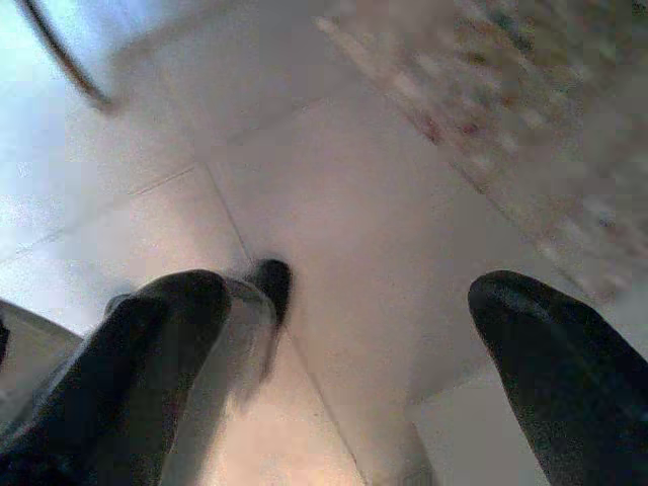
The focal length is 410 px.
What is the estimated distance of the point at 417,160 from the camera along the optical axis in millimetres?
641

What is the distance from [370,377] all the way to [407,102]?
0.437m

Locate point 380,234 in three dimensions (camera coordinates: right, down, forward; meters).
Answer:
(0.086, -0.006, 0.639)

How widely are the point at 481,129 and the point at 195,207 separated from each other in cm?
46.7

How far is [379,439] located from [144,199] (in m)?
0.535

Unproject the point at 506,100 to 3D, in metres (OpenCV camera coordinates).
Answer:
(0.286, -0.217, 0.641)

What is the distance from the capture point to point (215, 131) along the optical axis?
643 millimetres

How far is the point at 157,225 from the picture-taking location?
65.0 centimetres

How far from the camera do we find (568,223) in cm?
63.7

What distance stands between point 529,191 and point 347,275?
1.028ft

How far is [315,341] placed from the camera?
64.5cm

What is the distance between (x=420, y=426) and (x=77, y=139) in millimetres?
688

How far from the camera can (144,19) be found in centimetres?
64.6

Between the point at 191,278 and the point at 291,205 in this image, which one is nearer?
the point at 191,278

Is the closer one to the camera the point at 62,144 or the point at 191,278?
the point at 191,278

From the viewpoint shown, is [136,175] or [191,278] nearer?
[191,278]

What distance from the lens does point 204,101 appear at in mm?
644

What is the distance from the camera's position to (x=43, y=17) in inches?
21.80

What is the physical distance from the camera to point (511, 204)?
2.096ft

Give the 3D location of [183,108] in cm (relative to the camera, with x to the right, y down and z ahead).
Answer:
(-22.4, -20.5, 64.5)

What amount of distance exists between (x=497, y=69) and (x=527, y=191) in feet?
0.652
